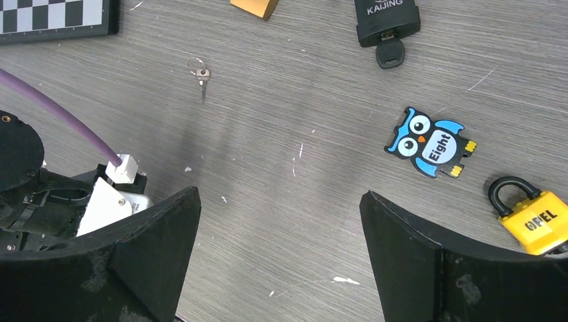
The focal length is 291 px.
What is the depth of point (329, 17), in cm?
31.4
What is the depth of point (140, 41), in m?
0.398
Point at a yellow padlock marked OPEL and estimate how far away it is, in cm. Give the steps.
Pixel: (532, 214)
Edges: (509, 231), (552, 193)
Size in the image = sqrt((552 - 509)^2 + (231 - 193)^2) = 57 px
Physical size: about 4.5 cm
Depth = focal length * physical size / size in the image = 291 * 4.5 / 57 = 23.0 cm
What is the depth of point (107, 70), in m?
0.419
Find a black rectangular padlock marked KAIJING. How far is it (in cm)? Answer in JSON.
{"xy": [388, 20], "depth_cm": 26.9}
